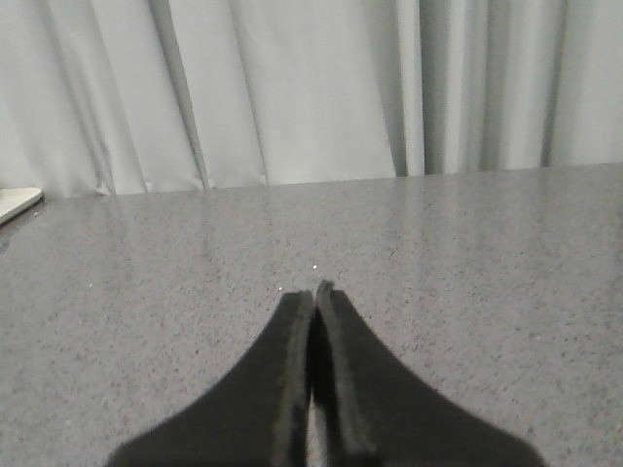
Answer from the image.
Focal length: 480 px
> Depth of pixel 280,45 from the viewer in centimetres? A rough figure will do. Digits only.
65
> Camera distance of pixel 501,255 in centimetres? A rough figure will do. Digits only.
46
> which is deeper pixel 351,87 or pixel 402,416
pixel 351,87
